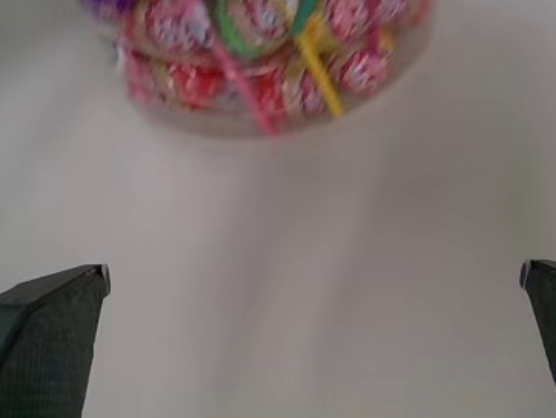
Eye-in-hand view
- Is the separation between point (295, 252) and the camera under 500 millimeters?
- Yes
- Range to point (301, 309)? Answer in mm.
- Depth: 177 millimeters.
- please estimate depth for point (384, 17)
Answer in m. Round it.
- 0.20 meters, roughly.
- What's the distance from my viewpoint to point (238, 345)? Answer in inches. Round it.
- Estimated at 7 inches.
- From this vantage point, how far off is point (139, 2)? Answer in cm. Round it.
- Close to 19 centimeters.
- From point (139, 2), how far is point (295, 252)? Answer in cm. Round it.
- Roughly 9 centimeters in a straight line.
